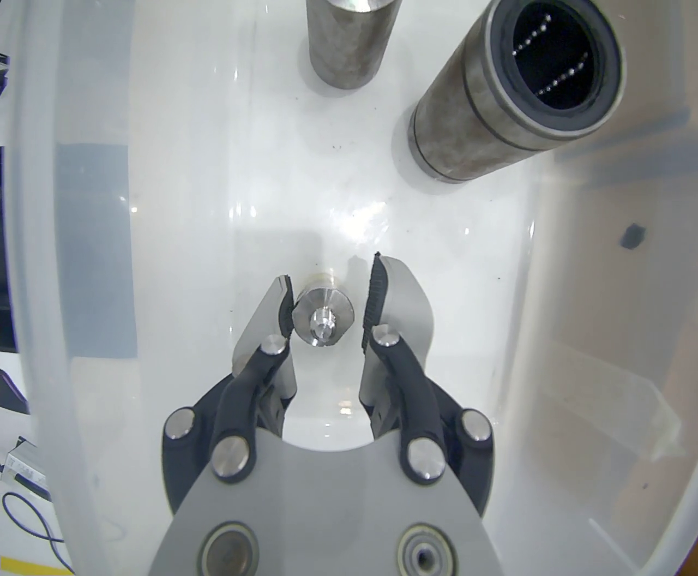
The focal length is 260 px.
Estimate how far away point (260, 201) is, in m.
0.14
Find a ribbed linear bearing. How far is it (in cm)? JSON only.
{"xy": [511, 94], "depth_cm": 7.0}
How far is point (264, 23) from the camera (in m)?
0.13
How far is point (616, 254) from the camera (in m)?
0.10
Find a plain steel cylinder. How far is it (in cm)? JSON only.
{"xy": [349, 41], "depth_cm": 9.9}
